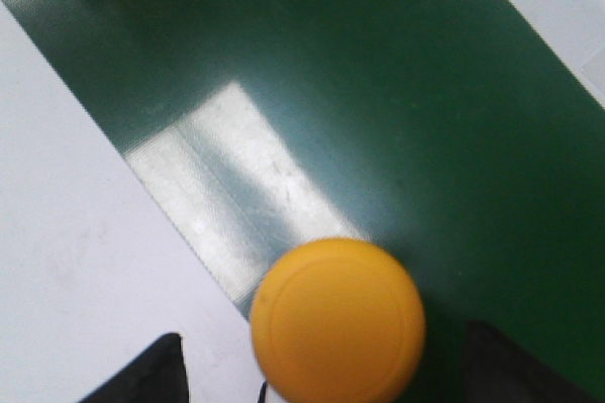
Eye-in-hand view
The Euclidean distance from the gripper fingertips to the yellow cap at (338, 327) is 1.7 centimeters.
